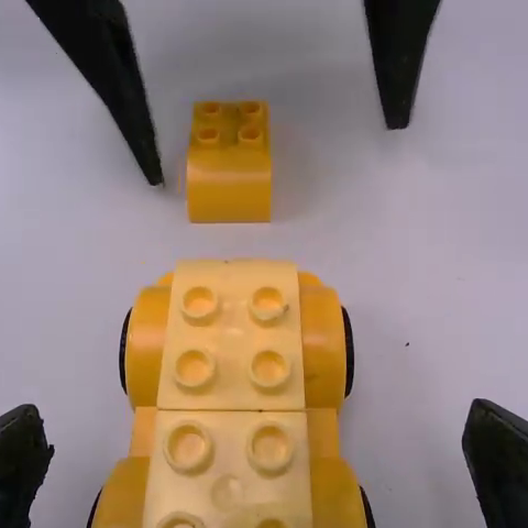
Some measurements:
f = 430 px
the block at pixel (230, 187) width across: 3.1 cm
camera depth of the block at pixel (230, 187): 15.9 cm
